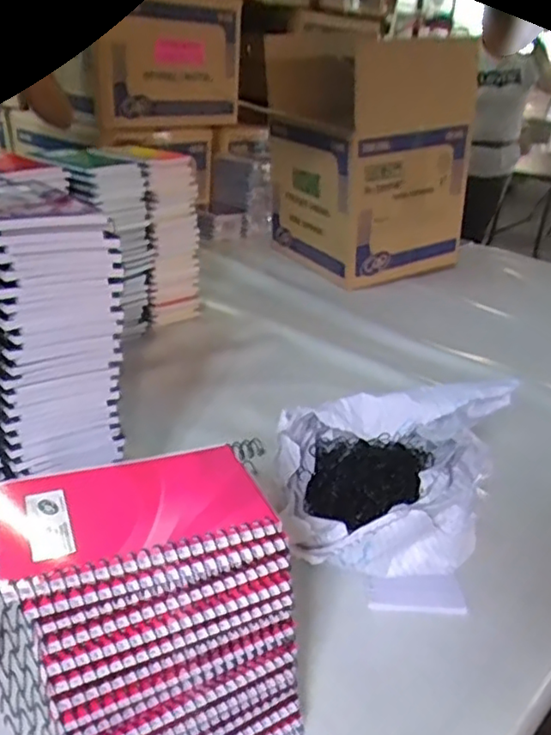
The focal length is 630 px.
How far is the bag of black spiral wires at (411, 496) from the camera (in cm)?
55.5
